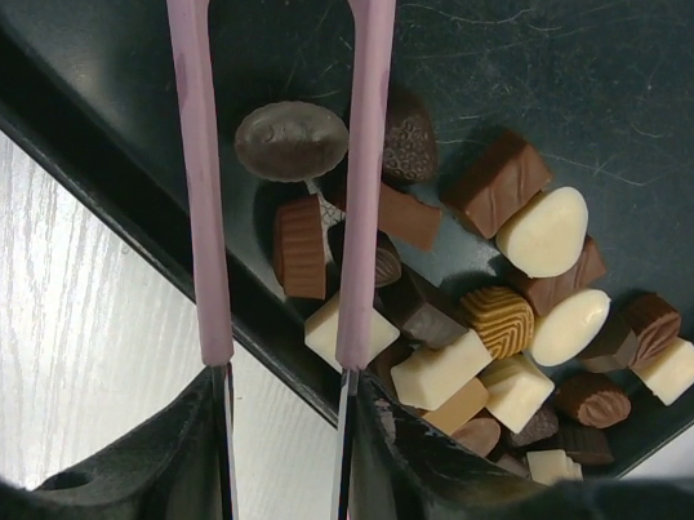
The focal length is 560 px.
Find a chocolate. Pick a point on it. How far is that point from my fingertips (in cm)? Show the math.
Where the fingertips would meet: at (286, 364), depth ≈ 14.9 cm
Chocolate: at (507, 176), depth ≈ 19.4 cm
Ahead = object depth - fingertip depth = 19.4 - 14.9 = 4.5 cm
Right of the fingertips ≈ 7.7 cm
Down from the fingertips ≈ -6.0 cm
Straight-line distance = √(ahead² + right² + down²) = √(4.5² + 7.7² + (-6.0)²) = 10.7 cm
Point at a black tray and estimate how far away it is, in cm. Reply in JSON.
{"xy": [640, 76], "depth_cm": 20.5}
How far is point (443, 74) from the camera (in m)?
0.188
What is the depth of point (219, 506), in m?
0.112
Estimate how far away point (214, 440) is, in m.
0.106
